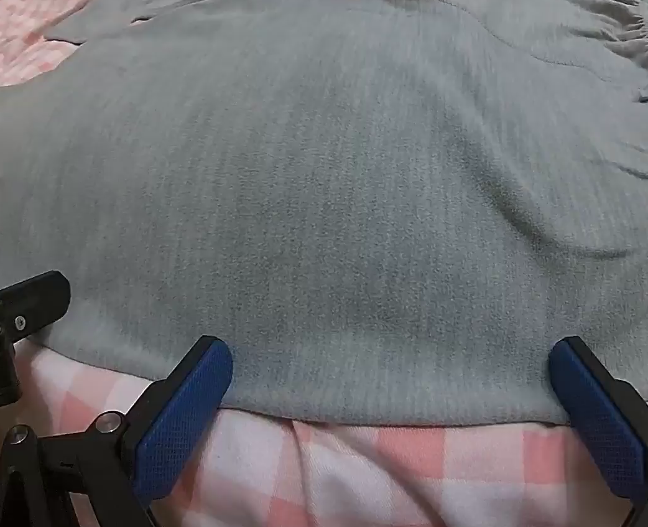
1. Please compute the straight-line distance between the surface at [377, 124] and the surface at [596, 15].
25.4 centimeters
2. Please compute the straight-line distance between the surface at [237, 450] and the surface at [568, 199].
12.3 centimeters
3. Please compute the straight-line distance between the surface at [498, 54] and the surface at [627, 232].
9.3 centimeters
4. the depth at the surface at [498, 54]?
13.3 centimeters
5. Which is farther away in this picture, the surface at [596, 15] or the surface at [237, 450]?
the surface at [596, 15]
